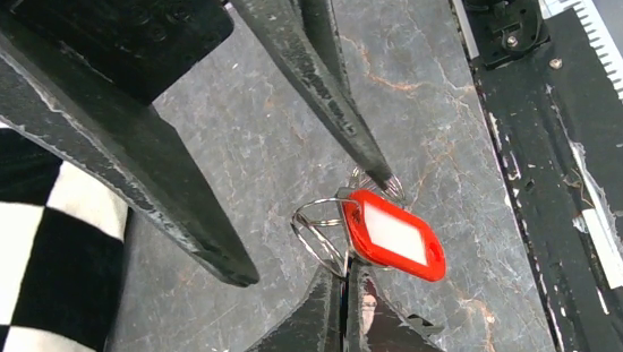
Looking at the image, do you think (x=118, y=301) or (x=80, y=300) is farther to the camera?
(x=118, y=301)

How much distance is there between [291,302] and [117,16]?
0.411 m

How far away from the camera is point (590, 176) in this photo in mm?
396

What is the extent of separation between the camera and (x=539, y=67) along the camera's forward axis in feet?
1.557

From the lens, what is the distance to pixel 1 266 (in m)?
0.554

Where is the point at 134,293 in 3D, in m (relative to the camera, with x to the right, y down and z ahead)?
(-0.233, 0.156, 0.656)

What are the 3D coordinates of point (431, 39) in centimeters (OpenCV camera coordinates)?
(14.1, -16.0, 57.7)

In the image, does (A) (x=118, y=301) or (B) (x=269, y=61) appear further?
(B) (x=269, y=61)

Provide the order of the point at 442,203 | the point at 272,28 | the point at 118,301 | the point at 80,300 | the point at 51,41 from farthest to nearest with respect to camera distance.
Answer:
the point at 118,301 > the point at 80,300 > the point at 442,203 > the point at 51,41 > the point at 272,28

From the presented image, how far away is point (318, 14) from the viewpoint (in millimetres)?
149

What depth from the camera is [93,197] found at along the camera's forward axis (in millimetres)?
664

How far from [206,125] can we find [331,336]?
68.1cm

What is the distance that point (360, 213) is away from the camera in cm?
13.7

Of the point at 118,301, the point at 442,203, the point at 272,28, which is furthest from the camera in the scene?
the point at 118,301

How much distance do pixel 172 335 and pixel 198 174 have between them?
0.493 metres

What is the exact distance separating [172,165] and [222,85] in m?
0.649

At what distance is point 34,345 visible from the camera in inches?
20.63

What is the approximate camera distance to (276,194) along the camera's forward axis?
0.598 m

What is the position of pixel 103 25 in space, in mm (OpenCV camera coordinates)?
(-58, -42, 145)

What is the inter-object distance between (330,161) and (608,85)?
0.968 feet

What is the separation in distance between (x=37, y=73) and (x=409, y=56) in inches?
20.35

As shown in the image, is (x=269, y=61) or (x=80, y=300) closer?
(x=80, y=300)

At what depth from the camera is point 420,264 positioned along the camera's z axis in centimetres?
14.9
